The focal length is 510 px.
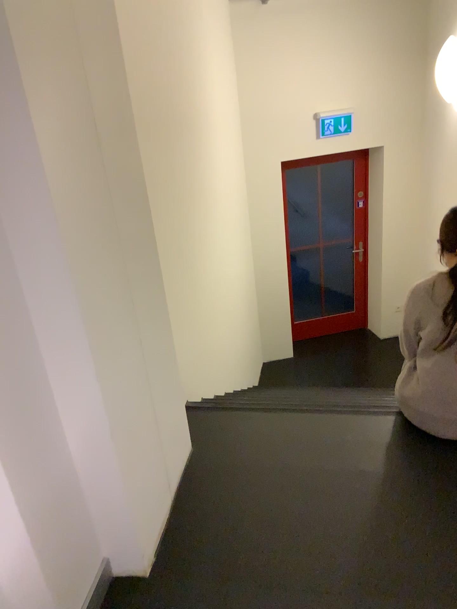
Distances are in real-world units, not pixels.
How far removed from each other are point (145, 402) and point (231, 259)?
251 centimetres

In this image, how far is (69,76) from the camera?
115 centimetres

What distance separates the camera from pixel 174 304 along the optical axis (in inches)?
96.3

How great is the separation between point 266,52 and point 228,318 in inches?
92.8

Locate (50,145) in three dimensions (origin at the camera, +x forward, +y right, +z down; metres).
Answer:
(1.06, -0.37, -0.32)

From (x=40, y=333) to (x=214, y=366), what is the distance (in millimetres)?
2000

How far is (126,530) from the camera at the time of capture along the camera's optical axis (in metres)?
1.47

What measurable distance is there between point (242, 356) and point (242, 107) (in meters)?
2.19

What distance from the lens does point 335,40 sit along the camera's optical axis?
14.4 feet

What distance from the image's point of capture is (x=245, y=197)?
15.2 feet

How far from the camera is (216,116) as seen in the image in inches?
141

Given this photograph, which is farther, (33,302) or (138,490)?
(138,490)

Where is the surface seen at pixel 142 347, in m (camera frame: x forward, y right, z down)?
(1.58, -0.26, 0.15)

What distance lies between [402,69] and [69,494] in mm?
4546

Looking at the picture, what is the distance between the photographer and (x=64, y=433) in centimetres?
133

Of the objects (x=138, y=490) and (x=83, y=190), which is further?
(x=138, y=490)

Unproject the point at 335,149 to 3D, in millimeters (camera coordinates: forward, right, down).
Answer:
(4773, 1022, -1399)

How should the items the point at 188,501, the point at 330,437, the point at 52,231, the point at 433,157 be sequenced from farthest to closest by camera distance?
the point at 433,157
the point at 330,437
the point at 188,501
the point at 52,231

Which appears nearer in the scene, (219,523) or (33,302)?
(33,302)

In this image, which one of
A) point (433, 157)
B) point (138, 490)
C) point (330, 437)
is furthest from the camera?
point (433, 157)

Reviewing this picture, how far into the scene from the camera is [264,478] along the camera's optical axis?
1.85 metres

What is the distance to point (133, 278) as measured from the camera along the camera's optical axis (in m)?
1.50

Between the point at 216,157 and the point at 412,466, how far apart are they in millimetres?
2427
